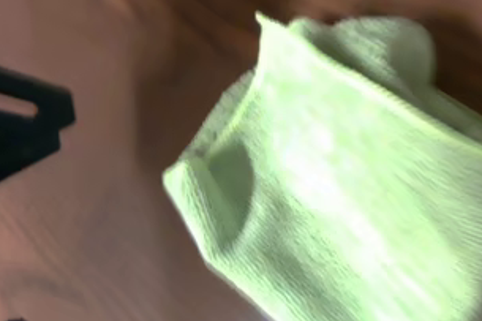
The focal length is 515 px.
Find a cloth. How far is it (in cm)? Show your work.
Location: (358, 256)
Edges: (258, 305), (436, 88)
Apparent size = sqrt((436 - 258)**2 + (305 - 88)**2) = 281 px
True size ~ 12.2 cm
Depth = focal length * true size / apparent size = 515 * 12.2 / 281 = 22.4 cm
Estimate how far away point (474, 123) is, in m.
0.21
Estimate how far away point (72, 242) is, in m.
0.34
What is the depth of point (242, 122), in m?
0.25
